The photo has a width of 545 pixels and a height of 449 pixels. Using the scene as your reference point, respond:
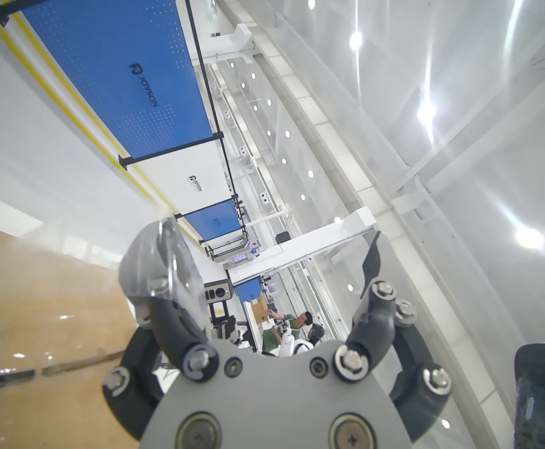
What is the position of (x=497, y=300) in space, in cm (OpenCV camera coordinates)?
(452.1, 158.7, 382.2)

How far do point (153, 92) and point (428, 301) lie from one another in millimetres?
6256

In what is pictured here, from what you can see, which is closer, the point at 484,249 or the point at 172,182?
the point at 172,182

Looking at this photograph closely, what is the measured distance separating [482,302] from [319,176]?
513.8 cm

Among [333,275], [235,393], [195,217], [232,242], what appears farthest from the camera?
[333,275]

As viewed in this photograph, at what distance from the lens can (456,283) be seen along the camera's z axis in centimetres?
451.8

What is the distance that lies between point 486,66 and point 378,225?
3.55 m

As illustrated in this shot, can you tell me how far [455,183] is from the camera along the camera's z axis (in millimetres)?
3895

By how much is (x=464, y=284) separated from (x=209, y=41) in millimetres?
10377

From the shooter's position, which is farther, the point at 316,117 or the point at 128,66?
the point at 316,117

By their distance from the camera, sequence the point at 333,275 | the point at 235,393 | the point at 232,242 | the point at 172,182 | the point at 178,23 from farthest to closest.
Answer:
the point at 333,275, the point at 232,242, the point at 172,182, the point at 178,23, the point at 235,393

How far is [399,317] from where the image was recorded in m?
0.08

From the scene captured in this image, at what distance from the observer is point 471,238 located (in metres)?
3.99

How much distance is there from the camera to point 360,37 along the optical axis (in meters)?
4.21

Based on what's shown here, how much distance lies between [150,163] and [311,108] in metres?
5.31

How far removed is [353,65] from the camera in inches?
182.67

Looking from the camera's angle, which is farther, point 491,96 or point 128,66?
point 491,96

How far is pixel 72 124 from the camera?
152.2 centimetres

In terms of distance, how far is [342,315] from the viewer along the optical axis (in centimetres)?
656.6

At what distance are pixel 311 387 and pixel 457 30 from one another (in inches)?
199.69

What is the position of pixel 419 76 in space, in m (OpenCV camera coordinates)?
(2.670, -2.824, 3.648)

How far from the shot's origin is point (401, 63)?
3.80m

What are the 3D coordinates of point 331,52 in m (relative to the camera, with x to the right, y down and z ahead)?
(1.324, -4.396, 4.982)
